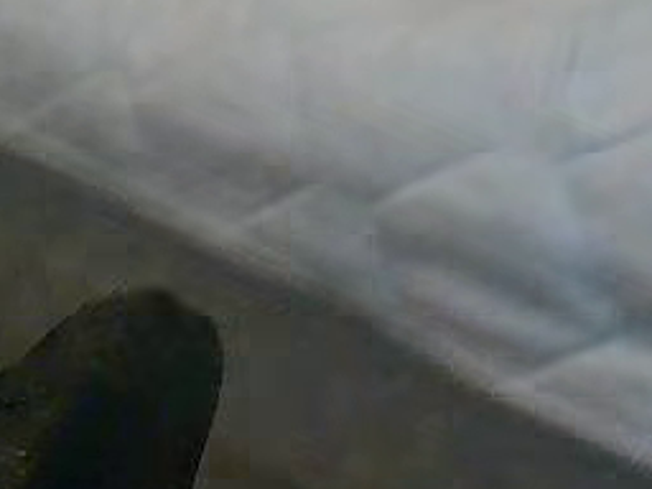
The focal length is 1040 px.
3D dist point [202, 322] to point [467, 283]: 0.414m
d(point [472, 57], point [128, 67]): 0.220m
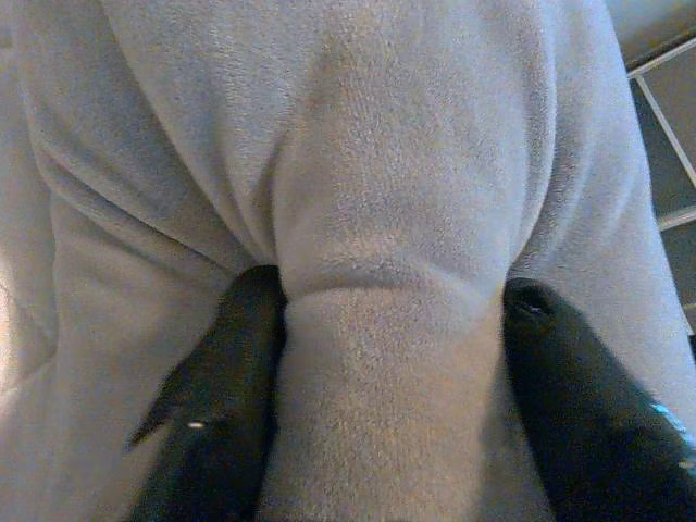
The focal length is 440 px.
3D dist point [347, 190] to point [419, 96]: 0.021m
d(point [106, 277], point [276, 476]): 0.068m
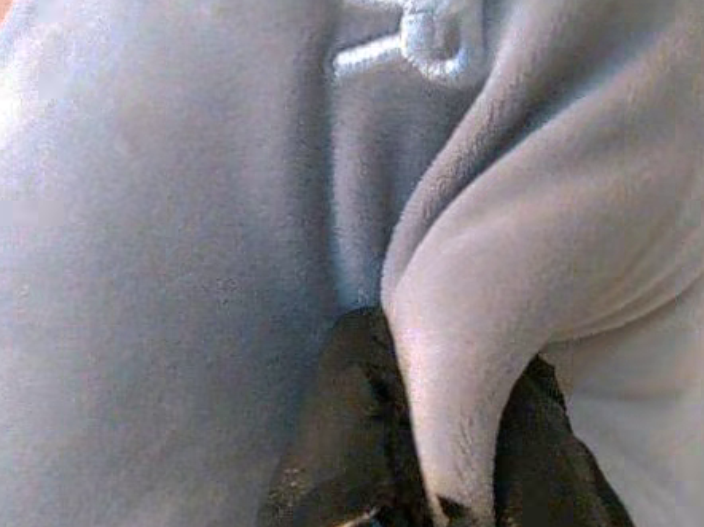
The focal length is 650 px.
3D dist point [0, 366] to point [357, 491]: 0.057m
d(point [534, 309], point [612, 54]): 0.037m
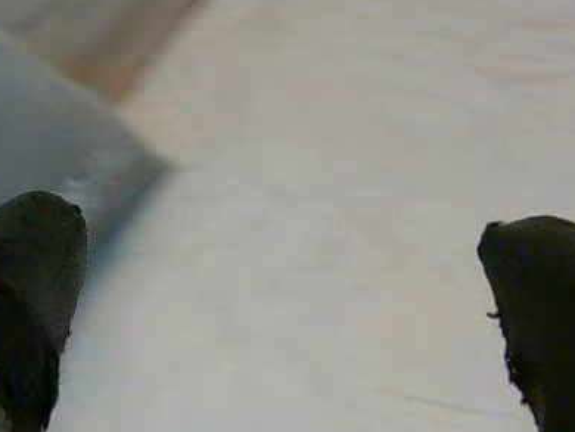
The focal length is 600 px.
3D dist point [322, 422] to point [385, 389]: 0.035m
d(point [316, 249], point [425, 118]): 0.165m
